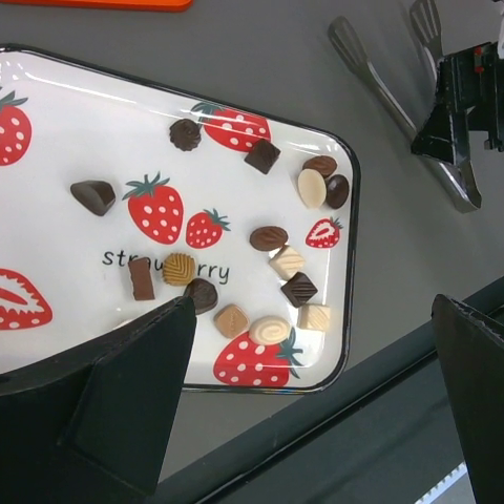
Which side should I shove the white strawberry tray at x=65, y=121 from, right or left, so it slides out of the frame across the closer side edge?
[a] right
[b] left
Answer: a
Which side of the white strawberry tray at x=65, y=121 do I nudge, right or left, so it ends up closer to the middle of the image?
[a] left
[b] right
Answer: a
